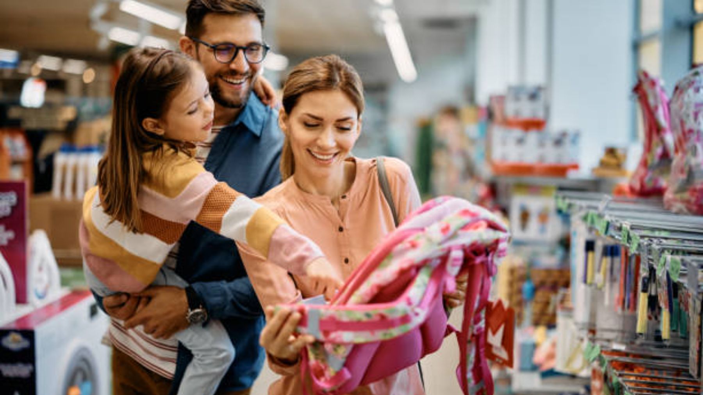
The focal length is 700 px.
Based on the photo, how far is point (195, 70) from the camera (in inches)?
72.4

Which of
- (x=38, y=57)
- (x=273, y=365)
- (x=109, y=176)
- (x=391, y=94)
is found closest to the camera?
(x=273, y=365)

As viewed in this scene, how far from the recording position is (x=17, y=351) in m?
2.78

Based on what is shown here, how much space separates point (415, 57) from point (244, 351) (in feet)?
66.2

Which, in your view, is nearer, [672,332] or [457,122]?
[672,332]

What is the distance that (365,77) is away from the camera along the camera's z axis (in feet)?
7.23

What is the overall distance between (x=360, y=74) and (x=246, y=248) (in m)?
0.59

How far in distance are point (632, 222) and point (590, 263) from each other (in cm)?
58

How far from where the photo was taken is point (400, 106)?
23.7m

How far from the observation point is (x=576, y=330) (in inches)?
112

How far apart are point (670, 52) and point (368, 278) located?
3289mm

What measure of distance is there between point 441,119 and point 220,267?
11778 millimetres

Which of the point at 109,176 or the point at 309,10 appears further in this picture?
the point at 309,10

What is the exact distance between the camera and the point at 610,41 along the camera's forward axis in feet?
19.2

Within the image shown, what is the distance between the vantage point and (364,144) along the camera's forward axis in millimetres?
15625

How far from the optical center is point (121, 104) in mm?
1860

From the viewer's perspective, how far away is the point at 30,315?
3.02m

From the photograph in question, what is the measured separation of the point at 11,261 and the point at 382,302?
2285 mm

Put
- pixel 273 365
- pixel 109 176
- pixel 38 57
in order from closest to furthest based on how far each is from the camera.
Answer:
pixel 273 365 < pixel 109 176 < pixel 38 57

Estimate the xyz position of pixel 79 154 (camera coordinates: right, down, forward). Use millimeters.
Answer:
(-2109, -336, 5426)

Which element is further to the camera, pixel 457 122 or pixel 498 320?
pixel 457 122

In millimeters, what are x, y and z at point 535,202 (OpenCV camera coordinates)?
(1321, 37, 5039)

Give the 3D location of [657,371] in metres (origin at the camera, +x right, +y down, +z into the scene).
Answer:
(0.91, 0.52, 2.08)
